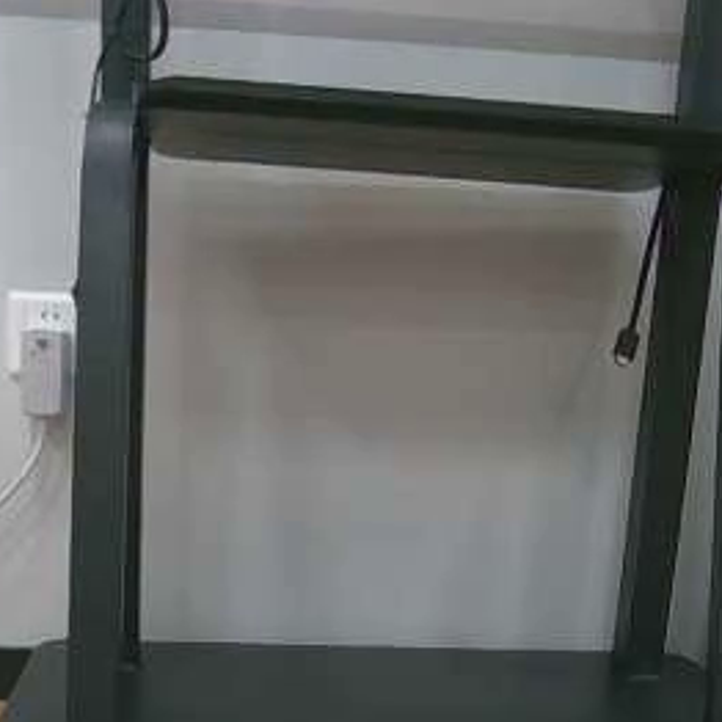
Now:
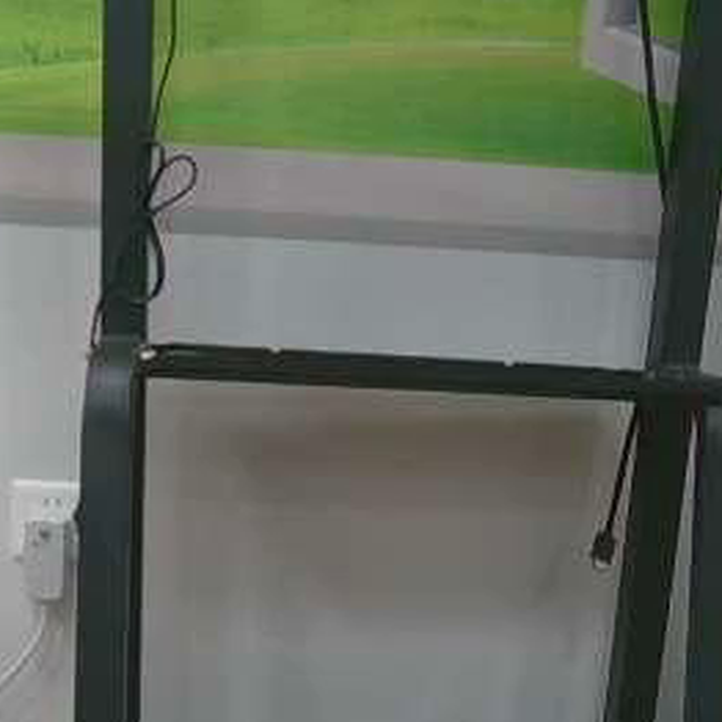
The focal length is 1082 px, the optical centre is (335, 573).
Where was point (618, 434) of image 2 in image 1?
[641, 234]
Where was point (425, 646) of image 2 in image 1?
[438, 473]
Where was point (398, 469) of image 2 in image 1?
[410, 282]
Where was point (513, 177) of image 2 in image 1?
out of view
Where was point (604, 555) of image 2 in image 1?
[627, 351]
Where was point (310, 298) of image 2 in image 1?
hidden
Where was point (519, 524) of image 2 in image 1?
[536, 343]
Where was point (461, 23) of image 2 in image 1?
out of view
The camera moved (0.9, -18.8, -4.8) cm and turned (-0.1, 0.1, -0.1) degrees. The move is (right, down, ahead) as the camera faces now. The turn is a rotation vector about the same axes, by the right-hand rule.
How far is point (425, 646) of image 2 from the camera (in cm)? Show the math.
Same point in image 1: (438, 473)
Lens distortion: small
Corrected for the turn = (438, 473) rotated by (0.1, -0.1, 0.1) degrees = (436, 471)
Disparity in y = 471 - 646 = -175 px
Pixels from centre = 471 - 573 = -102 px
Depth = (focal length * move down - pixels from centre * move ahead) / disparity = (1082 * (-18.8) - (-102) * (-4.8)) / (-175) = (-20341.6 - 489.6) / (-175) = -20831.2 / (-175) = 119.0 cm
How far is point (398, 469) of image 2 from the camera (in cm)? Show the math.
Same point in image 1: (410, 282)
Lens distortion: small
Corrected for the turn = (410, 282) rotated by (0.1, -0.1, 0.1) degrees = (409, 280)
Disparity in y = 280 - 469 = -189 px
Pixels from centre = 280 - 573 = -293 px
Depth = (focal length * move down - pixels from centre * move ahead) / disparity = (1082 * (-18.8) - (-293) * (-4.8)) / (-189) = (-20341.6 - 1406.4) / (-189) = -21748 / (-189) = 115.1 cm
